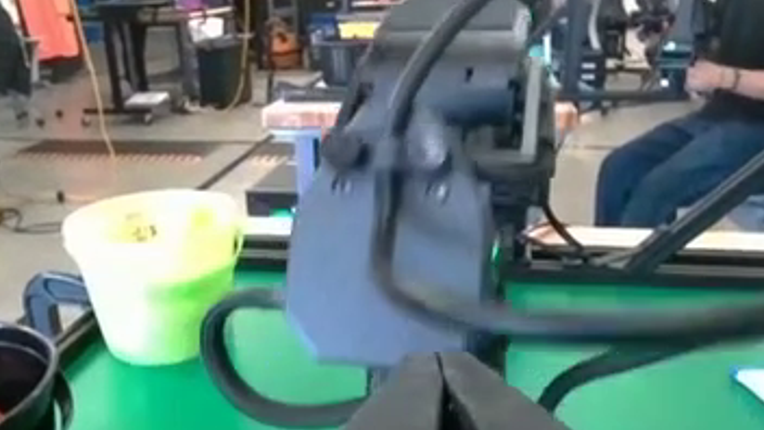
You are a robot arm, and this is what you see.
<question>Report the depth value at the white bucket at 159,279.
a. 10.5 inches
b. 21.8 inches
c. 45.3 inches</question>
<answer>b.</answer>
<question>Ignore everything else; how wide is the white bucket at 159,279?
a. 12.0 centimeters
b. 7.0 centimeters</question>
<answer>a.</answer>
